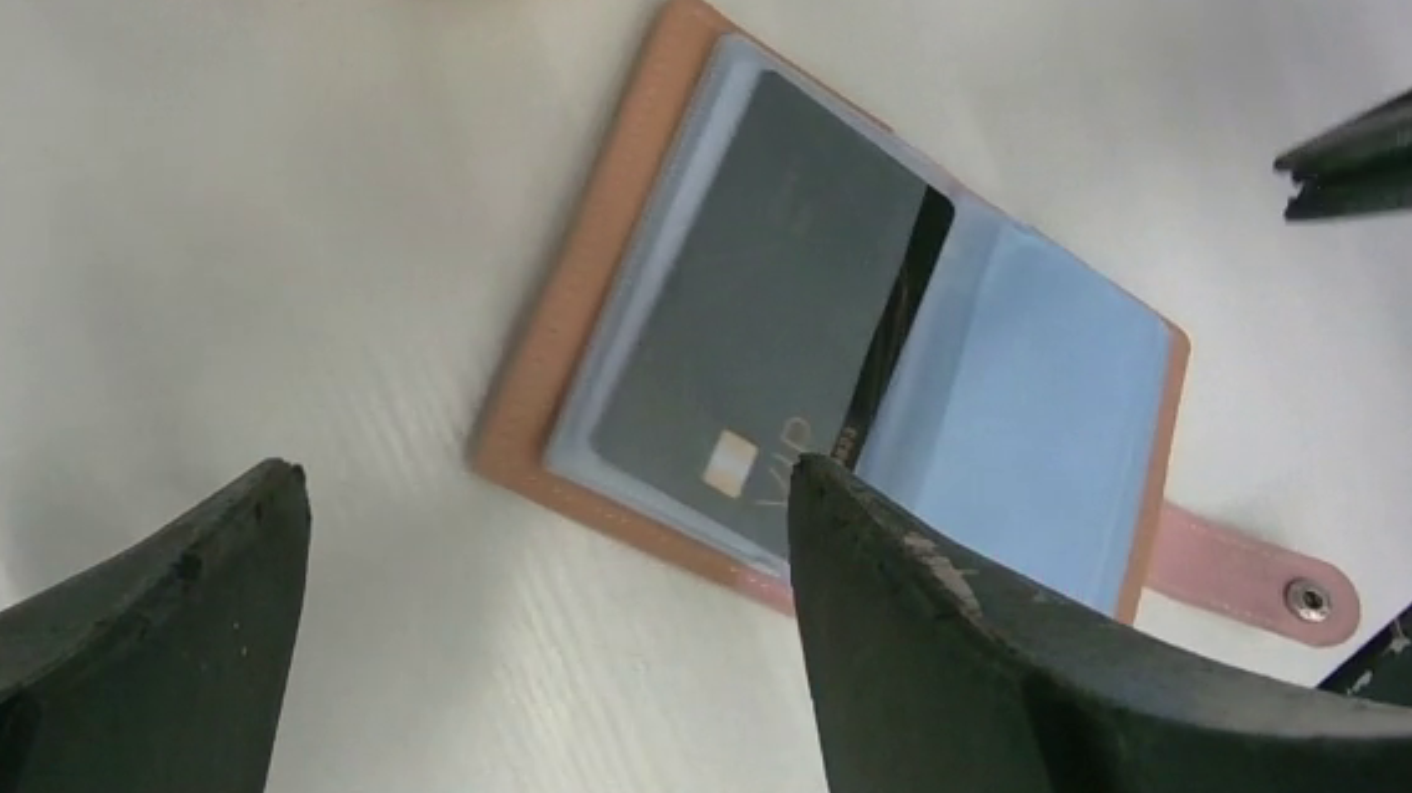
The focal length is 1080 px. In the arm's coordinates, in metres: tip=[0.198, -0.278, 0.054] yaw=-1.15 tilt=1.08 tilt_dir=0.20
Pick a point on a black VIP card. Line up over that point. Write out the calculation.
Black VIP card: pixel (764, 351)
Spot straight below the gripper: (449, 491)
Error right in the picture ≈ 0.060 m
Error up in the picture ≈ 0.027 m
Picture right, in the arm's axes = (cos(yaw), sin(yaw)) = (cos(-1.15), sin(-1.15)) = (0.408, -0.913)
Picture up, in the arm's axes = (-sin(yaw), cos(yaw)) = (0.913, 0.408)
Move = error right · picture right + error up · picture up = 0.060 · (0.408, -0.913) + 0.027 · (0.913, 0.408) = (0.049, -0.044) m
Goal = tip + move = (0.198, -0.278) + (0.049, -0.044) = (0.247, -0.322) m
Length of the move = √(0.049² + (-0.044)²) = 0.066 m
Lined up before the move (within 0.02 m)? 0.066 ≥ 0.02, so no
